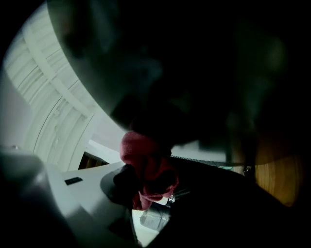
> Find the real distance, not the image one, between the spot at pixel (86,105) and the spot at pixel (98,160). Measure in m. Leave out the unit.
1.29
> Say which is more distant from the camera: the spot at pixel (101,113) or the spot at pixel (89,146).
spot at pixel (101,113)
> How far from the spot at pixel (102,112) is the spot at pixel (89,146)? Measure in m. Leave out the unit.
0.75
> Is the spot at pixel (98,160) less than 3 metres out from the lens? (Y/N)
Y
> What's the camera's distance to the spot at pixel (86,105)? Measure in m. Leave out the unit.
1.23
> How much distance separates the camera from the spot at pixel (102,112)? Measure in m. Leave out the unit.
1.41
